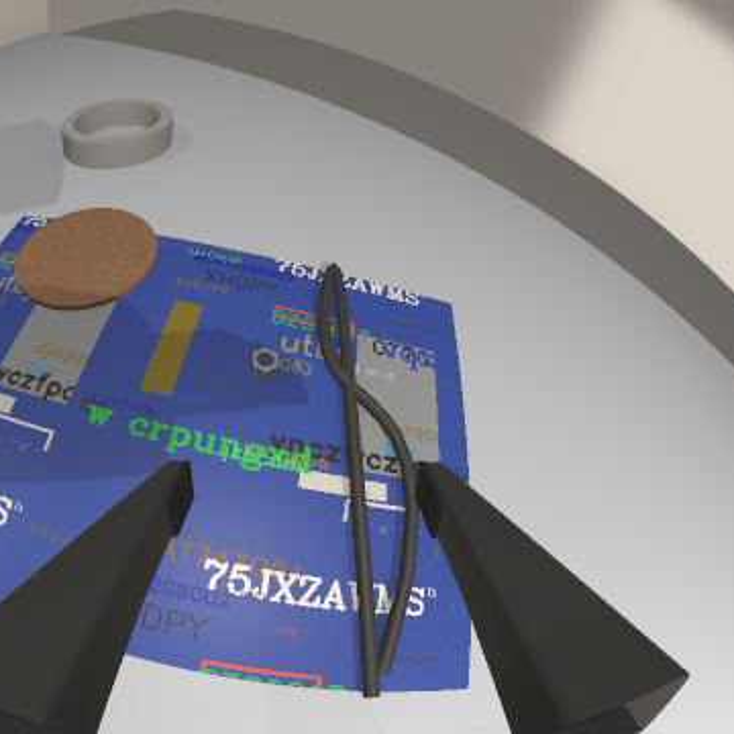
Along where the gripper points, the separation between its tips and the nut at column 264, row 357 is 9 centimeters.
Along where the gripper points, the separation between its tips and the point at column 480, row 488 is 6 centimeters.
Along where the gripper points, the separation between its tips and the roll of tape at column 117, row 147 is 20 centimeters.
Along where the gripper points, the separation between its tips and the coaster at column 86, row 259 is 12 centimeters.
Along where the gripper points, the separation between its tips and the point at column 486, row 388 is 11 centimeters.
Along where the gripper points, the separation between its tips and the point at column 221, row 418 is 7 centimeters.
